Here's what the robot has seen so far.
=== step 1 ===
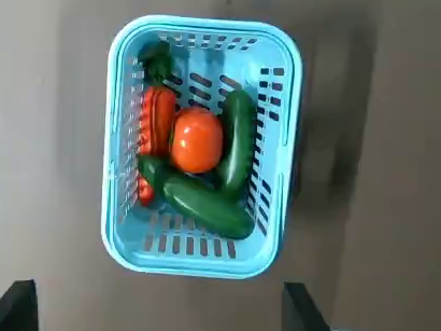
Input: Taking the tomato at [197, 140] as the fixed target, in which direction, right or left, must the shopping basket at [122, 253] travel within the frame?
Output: Right
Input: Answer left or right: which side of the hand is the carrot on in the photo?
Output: Left
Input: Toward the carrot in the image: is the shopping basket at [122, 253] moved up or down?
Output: Up
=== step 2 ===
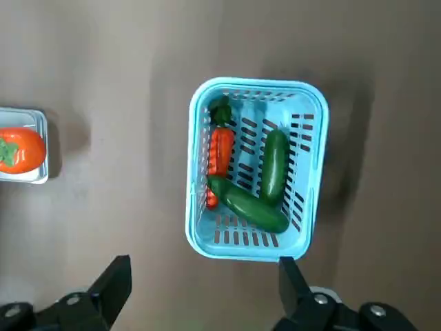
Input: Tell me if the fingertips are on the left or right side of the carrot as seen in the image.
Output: Left
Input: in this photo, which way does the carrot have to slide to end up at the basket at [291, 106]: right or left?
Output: Right
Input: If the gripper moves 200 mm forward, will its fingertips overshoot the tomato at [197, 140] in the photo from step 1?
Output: Nope
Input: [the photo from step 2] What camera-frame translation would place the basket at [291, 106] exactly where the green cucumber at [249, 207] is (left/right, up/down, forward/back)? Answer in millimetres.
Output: Left by 82 mm / down by 185 mm / back by 19 mm
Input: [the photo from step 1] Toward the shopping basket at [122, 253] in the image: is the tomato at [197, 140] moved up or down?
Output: Down
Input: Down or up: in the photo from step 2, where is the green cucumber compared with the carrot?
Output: Down
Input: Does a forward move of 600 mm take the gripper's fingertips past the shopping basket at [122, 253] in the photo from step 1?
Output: Yep
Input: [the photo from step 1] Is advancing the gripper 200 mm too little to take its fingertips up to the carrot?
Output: Yep
